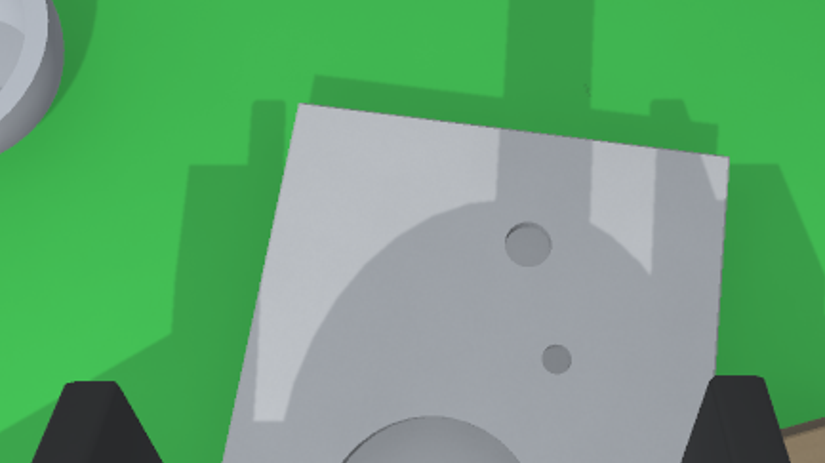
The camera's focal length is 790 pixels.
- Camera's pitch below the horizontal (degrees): 73
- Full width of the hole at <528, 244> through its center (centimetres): 1
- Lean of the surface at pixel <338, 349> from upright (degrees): 90
